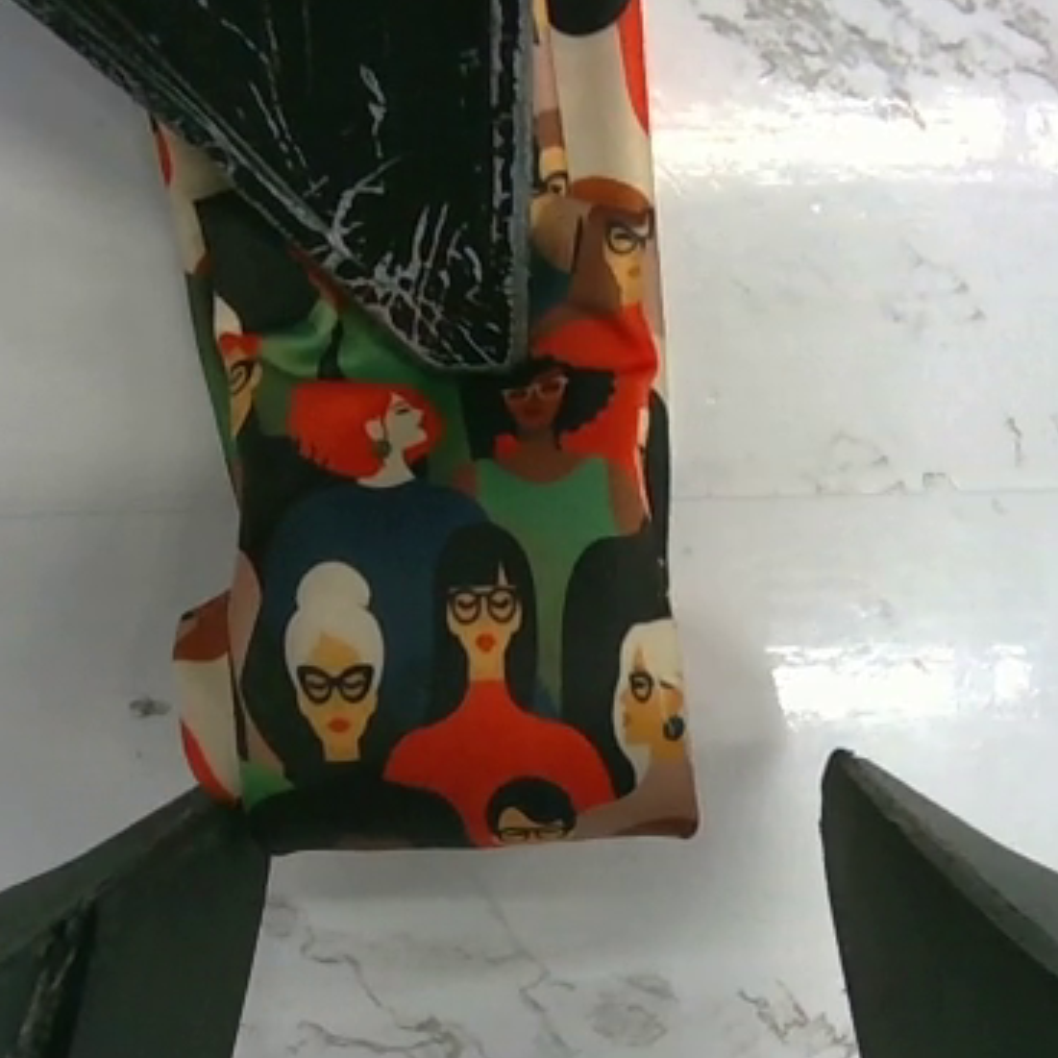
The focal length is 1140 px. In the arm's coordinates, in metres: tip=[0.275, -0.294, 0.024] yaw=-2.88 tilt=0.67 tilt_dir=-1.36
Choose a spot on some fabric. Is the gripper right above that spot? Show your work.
Fabric: at (433, 658)
Going straight down, the gripper lands at: (543, 788)
Error right in the picture ≈ -0.013 m
Error up in the picture ≈ 0.022 m
Picture right, in the arm's axes = (cos(yaw), sin(yaw)) = (cos(-2.88), sin(-2.88)) = (-0.966, -0.259)
Picture up, in the arm's axes = (-sin(yaw), cos(yaw)) = (0.259, -0.966)
Move = error right · picture right + error up · picture up = -0.013 · (-0.966, -0.259) + 0.022 · (0.259, -0.966) = (0.018, -0.018) m
New position = tip + move = (0.275, -0.294) + (0.018, -0.018) = (0.293, -0.312) m
Length of the move = √(0.018² + (-0.018)²) = 0.025 m
Lined up (within 0.02 m)? 0.025 ≥ 0.02, so no
